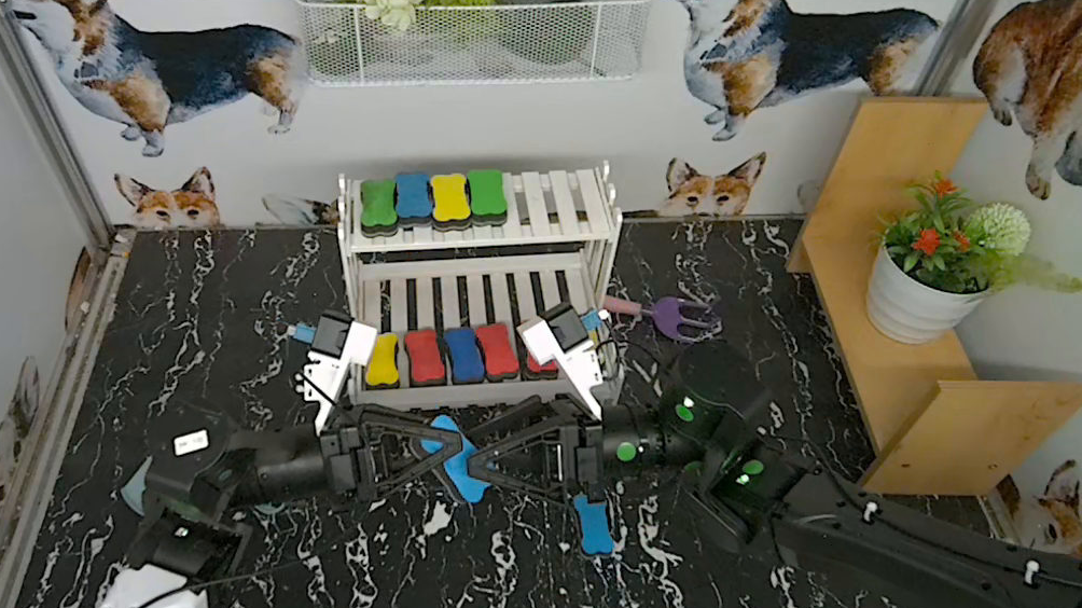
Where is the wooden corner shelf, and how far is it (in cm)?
(932, 427), 83.1 cm
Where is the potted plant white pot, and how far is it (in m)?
(941, 253), 0.902 m
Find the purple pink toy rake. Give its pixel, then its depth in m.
(674, 314), 1.131 m
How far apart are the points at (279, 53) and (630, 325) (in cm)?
60.0
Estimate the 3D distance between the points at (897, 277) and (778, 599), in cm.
39.0
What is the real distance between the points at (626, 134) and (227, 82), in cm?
56.2
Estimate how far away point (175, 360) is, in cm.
108.6
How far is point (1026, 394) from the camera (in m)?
0.796
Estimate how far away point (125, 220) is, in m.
1.272
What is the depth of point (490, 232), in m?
0.848
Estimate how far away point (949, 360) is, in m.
0.989
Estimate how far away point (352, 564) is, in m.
0.903
